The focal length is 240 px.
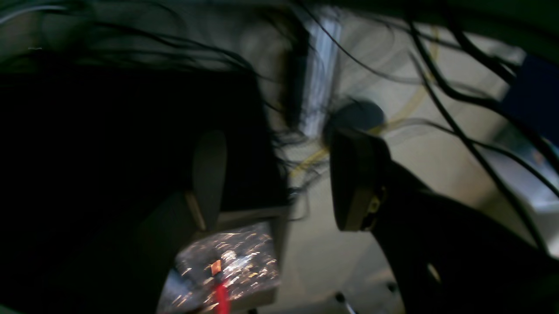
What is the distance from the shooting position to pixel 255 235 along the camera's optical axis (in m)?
0.22

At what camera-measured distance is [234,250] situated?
0.715 ft

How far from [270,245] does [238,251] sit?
3.2cm

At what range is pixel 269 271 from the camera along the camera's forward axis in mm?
245

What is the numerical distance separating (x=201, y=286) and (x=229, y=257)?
4.2 cm

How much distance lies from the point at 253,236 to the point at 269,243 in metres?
0.02

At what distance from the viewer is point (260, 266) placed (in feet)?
0.77

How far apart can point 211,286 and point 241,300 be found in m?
0.04

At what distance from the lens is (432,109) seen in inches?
28.15

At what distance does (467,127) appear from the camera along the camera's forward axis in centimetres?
78.3

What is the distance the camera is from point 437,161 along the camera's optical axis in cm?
84.9

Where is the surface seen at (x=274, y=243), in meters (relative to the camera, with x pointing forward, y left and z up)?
(0.234, 0.009, -0.083)

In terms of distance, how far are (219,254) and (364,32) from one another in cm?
56.6

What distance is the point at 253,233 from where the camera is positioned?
218mm

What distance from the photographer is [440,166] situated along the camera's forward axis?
86.1 cm

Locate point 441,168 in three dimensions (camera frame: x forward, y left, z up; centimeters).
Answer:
(86.9, -57.8, -3.5)

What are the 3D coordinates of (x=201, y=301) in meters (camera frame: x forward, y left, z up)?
(0.234, 0.082, -0.141)
